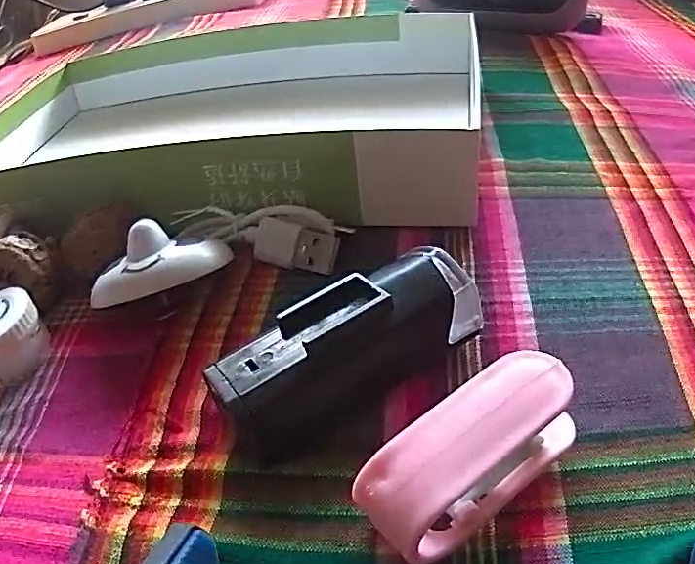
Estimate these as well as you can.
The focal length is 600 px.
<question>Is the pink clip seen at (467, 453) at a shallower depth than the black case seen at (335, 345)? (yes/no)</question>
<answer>yes</answer>
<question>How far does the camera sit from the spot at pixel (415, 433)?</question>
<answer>10.8 cm</answer>
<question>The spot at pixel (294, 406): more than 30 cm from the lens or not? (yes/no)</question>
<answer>no</answer>
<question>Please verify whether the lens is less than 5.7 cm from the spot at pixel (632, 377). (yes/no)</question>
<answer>no</answer>
